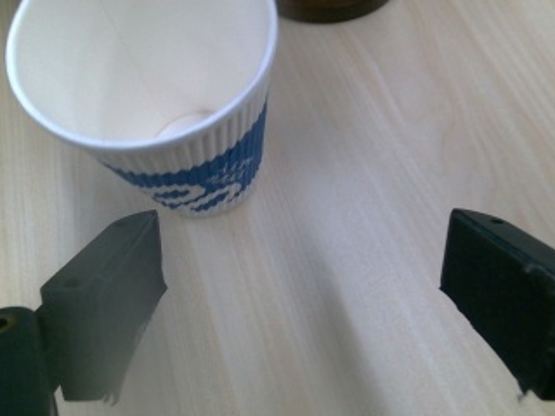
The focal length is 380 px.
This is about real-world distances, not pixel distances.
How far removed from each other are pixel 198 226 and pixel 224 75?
7.1 cm

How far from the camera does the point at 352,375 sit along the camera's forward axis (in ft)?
0.514

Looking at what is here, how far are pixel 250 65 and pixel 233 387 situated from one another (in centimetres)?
13.2

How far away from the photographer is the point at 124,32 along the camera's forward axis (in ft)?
0.462

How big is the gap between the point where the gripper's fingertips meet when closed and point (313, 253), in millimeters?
64

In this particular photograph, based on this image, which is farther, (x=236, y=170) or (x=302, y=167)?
(x=302, y=167)

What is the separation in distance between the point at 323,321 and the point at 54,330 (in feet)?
0.395

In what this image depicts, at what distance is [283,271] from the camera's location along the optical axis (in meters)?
0.172

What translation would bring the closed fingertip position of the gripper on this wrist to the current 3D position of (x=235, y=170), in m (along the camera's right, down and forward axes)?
(-0.021, -0.020, 0.023)

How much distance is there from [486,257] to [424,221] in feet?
0.327

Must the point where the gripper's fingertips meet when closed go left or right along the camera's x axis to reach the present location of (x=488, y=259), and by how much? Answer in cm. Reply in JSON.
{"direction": "right", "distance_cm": 3.9}

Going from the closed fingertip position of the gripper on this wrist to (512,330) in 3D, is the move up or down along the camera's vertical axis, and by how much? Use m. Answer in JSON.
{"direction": "down", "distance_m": 0.018}

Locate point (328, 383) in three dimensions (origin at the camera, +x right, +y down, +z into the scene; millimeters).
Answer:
(21, 73, 156)

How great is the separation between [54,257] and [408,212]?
17.0cm

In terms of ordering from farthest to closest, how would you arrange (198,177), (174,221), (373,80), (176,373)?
1. (373,80)
2. (174,221)
3. (176,373)
4. (198,177)

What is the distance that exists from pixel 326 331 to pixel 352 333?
11mm

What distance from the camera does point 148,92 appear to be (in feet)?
0.555

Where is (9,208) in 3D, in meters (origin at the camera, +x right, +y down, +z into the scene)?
(-0.135, 0.000, 0.185)

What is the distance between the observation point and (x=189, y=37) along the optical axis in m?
0.152

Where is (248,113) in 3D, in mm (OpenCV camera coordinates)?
(-8, -27, 108)

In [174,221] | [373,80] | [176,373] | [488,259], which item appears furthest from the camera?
[373,80]

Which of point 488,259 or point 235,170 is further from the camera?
point 235,170

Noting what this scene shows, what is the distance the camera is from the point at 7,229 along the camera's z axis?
181 mm

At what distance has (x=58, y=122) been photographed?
10.7 cm

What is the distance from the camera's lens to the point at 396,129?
0.644ft

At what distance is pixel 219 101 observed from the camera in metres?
0.188

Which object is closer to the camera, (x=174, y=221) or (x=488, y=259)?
(x=488, y=259)
